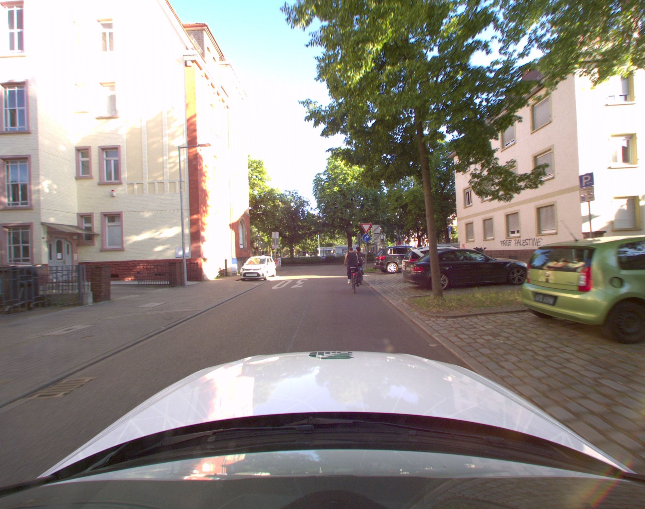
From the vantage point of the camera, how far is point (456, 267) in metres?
8.97

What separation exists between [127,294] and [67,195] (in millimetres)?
9821

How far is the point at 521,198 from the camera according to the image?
16596 millimetres

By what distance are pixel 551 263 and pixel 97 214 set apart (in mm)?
21250

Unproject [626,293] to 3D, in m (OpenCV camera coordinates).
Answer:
(4.22, 0.53, 3.63)

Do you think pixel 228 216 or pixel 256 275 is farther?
pixel 228 216

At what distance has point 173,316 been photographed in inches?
278

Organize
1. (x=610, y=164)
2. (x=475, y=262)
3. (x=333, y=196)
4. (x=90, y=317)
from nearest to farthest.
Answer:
(x=90, y=317) < (x=475, y=262) < (x=610, y=164) < (x=333, y=196)

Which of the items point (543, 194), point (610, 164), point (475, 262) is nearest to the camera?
point (475, 262)

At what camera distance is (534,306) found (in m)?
4.62

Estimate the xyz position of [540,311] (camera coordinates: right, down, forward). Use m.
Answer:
(3.82, 0.98, 4.59)

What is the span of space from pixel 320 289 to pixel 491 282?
618 centimetres

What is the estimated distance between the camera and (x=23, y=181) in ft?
52.1

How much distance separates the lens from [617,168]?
12.5 meters

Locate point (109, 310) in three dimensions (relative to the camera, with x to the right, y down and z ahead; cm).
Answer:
(-606, 158, 768)

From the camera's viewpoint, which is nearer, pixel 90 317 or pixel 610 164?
pixel 90 317

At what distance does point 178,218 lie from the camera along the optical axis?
16050 millimetres

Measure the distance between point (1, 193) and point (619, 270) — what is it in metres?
23.9

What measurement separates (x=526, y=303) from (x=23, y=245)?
2195cm

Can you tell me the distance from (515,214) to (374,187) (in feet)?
44.4

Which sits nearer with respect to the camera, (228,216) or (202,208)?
(202,208)

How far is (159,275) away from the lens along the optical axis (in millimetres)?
16333

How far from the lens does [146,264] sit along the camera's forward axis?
1607 centimetres
